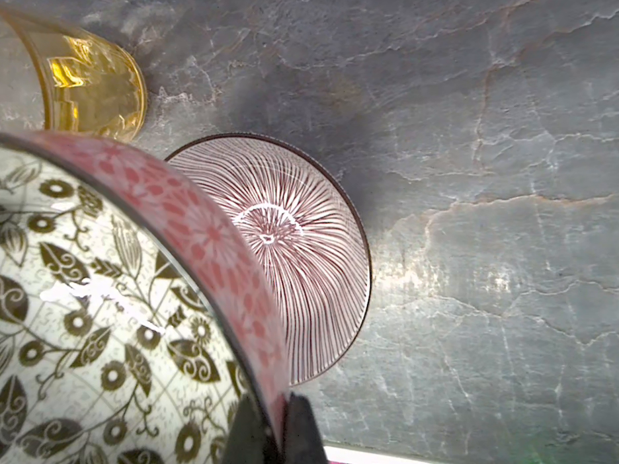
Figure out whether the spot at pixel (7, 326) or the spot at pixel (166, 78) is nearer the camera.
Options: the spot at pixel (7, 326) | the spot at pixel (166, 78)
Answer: the spot at pixel (7, 326)
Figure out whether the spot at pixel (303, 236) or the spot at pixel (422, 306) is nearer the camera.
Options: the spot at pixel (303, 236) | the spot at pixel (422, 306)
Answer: the spot at pixel (303, 236)
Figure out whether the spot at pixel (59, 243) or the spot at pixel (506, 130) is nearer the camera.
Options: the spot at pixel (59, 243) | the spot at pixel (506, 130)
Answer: the spot at pixel (59, 243)
